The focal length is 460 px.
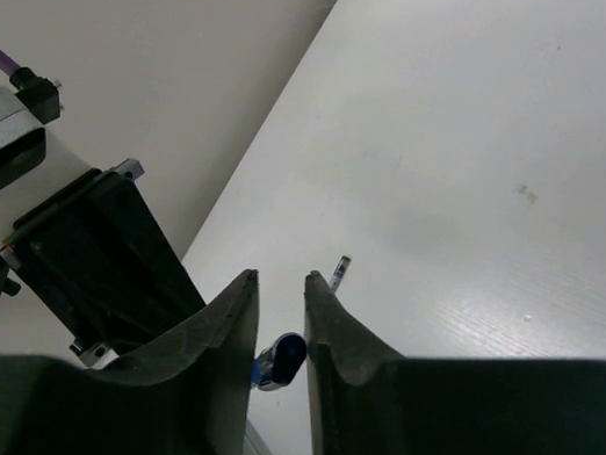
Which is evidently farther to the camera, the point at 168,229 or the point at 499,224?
the point at 168,229

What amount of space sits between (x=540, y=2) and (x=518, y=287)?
1.131 feet

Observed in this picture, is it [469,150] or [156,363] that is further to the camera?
[469,150]

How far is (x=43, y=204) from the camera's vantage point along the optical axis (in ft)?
0.69

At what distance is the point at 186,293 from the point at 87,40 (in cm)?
65.1

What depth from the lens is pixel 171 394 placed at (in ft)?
0.22

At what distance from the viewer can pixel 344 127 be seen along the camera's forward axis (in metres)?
0.69

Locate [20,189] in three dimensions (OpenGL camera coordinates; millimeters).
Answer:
(-129, 17, -204)

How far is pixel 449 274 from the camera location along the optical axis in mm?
463

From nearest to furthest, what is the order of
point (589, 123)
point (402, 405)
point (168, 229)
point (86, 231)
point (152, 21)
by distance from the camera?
1. point (402, 405)
2. point (86, 231)
3. point (589, 123)
4. point (152, 21)
5. point (168, 229)

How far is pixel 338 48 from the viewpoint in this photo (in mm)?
793

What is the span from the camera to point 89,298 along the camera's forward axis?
0.22 meters

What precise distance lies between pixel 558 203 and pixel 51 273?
409mm

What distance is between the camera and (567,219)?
0.40 meters

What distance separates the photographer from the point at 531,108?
47.5 centimetres

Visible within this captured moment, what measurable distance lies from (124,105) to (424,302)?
60.1cm

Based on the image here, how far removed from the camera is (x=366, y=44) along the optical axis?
738 millimetres

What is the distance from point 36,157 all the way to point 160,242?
6.9 centimetres

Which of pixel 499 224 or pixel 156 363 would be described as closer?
pixel 156 363

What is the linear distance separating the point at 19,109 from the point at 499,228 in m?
0.41

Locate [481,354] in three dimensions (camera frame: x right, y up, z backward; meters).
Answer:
(0.159, -0.114, -0.409)

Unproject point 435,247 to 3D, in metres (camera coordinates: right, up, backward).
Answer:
(0.142, -0.022, -0.488)

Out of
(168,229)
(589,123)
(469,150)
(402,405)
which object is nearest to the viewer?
(402,405)
